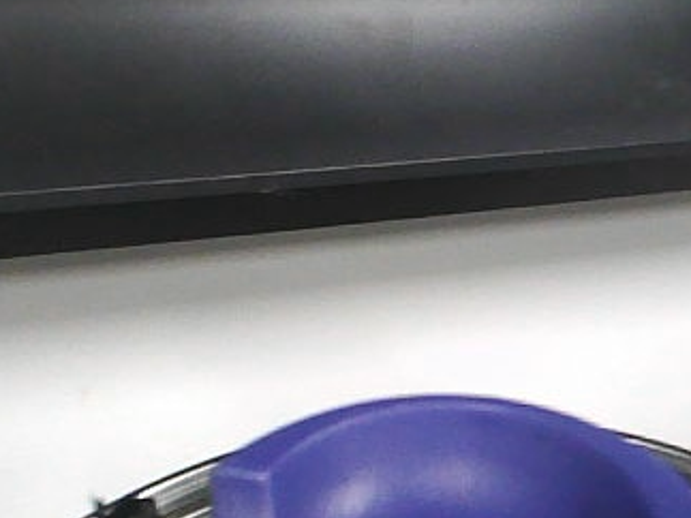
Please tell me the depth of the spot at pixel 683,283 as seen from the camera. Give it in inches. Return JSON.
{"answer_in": 20}
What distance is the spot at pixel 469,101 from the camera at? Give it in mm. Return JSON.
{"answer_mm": 398}
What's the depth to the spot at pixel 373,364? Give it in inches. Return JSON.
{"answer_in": 18}
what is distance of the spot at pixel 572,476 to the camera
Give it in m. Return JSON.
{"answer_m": 0.11}
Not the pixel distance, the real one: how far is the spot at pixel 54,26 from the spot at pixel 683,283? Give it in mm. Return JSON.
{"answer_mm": 313}
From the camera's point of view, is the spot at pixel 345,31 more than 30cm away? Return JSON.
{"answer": true}
